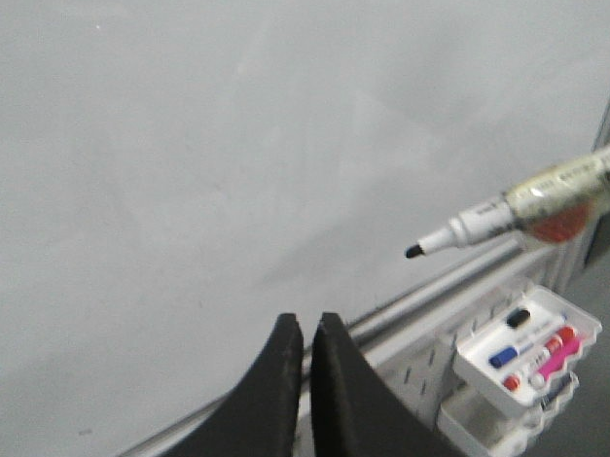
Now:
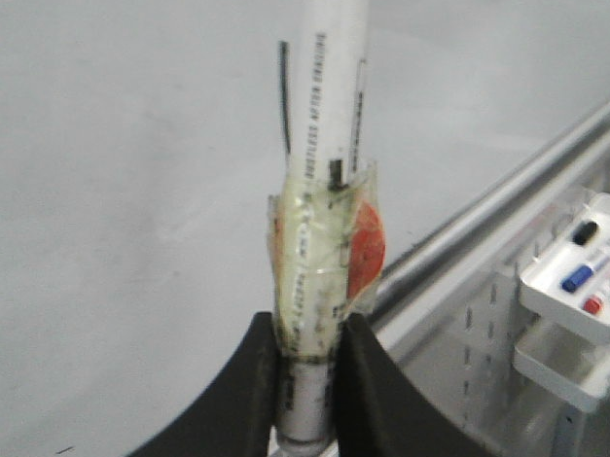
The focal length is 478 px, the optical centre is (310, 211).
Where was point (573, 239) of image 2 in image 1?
[507, 322]
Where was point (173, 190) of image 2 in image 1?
[216, 242]
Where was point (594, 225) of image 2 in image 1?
[527, 313]
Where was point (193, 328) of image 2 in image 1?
[200, 347]
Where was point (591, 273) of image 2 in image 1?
[515, 354]
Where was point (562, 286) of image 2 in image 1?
[490, 361]
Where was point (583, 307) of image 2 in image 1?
[503, 383]
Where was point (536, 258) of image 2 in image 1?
[473, 332]
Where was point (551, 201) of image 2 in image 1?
[494, 287]
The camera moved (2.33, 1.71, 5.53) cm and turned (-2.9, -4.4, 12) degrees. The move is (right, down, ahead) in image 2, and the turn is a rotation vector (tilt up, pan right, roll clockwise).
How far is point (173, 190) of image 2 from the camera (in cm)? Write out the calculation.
In image 1: (216, 242)
Lens distortion: small
Corrected for the turn = (216, 242) rotated by (2.9, 4.4, -12) degrees = (259, 232)
Shift in x = 259 - 173 = 86 px
Pixels from centre = 259 - 310 = -51 px
Depth = (focal length * move right - pixels from centre * move ahead) / shift = (478 * 2.33 - (-51) * 5.53) / 86 = (1113.74 - (-282.03)) / 86 = 1395.77 / 86 = 16.2 cm
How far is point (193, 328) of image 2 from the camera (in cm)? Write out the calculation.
In image 1: (200, 347)
Lens distortion: small
Corrected for the turn = (200, 347) rotated by (2.9, 4.4, -12) degrees = (266, 335)
Shift in x = 266 - 193 = 73 px
Pixels from centre = 266 - 310 = -44 px
Depth = (focal length * move right - pixels from centre * move ahead) / shift = (478 * 2.33 - (-44) * 5.53) / 73 = (1113.74 - (-243.32)) / 73 = 1357.06 / 73 = 18.6 cm
